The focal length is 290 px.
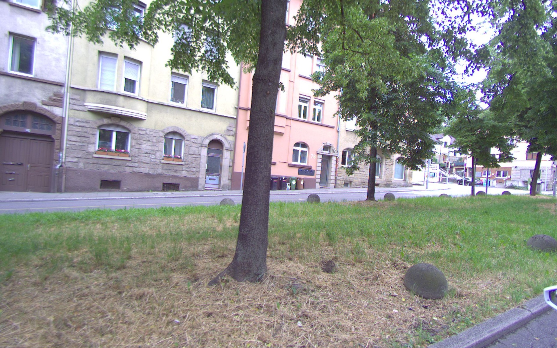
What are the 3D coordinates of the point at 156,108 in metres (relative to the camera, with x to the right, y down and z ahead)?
(-7.12, -3.73, 16.44)

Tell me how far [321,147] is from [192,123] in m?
10.4

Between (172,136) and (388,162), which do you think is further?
(388,162)

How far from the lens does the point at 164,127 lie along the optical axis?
16639 millimetres

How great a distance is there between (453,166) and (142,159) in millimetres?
67565

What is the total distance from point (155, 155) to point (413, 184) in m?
23.7

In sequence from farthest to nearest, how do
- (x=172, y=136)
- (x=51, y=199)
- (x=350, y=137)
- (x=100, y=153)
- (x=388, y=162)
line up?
(x=388, y=162), (x=350, y=137), (x=172, y=136), (x=100, y=153), (x=51, y=199)

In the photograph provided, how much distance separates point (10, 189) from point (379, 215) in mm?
16360

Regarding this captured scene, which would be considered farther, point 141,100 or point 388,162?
point 388,162

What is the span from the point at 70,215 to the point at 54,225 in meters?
1.01

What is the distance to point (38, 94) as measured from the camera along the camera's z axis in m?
13.7

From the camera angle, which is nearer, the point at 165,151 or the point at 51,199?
the point at 51,199

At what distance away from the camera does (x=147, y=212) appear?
21.7 ft

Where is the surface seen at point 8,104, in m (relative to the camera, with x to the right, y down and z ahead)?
(-12.53, -3.17, 13.17)

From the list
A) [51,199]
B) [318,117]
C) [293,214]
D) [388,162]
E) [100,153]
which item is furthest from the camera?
[388,162]

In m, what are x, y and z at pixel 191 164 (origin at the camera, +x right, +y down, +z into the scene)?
(-5.48, -0.69, 17.53)

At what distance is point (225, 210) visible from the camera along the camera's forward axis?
720 cm

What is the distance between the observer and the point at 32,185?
1411 cm

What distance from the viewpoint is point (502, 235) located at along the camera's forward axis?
5964 mm

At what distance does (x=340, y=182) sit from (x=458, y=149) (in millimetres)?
10078

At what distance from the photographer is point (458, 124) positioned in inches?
626

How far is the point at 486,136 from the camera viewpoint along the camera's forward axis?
1441 cm

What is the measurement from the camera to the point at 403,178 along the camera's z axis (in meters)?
28.0
